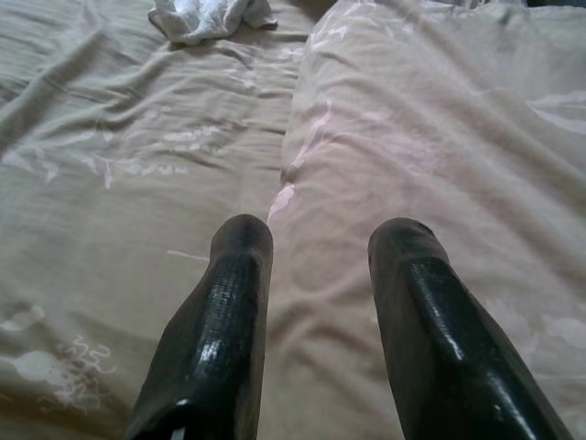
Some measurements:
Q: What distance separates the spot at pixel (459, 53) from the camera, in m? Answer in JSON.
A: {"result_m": 0.369}
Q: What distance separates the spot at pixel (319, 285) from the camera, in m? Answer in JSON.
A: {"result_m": 0.227}
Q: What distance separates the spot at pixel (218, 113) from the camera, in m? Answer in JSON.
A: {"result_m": 0.462}
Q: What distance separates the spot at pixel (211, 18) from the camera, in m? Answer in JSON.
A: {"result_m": 0.543}
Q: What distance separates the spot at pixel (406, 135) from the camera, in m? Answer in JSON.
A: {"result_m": 0.300}
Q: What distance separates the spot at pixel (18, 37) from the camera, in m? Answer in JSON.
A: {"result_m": 0.489}
